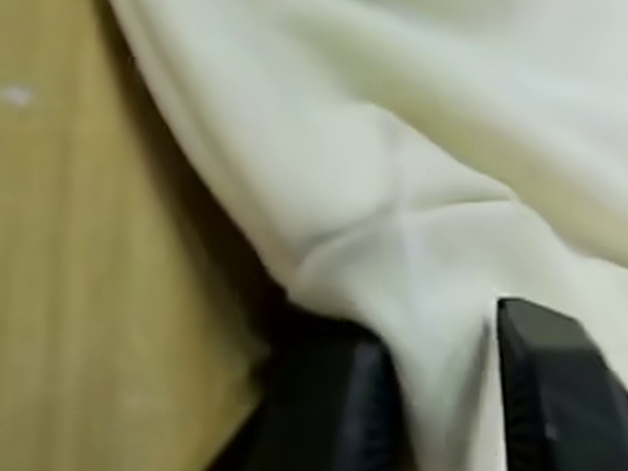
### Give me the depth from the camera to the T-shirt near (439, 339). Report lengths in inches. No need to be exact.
approximately 3 in

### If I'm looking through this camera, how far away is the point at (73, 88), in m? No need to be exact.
approximately 0.09 m

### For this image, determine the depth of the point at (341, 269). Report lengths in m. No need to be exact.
approximately 0.09 m

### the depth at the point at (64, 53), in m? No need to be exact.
approximately 0.09 m

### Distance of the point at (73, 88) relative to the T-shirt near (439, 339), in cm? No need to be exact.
approximately 6 cm

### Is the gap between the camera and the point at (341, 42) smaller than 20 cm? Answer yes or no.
yes

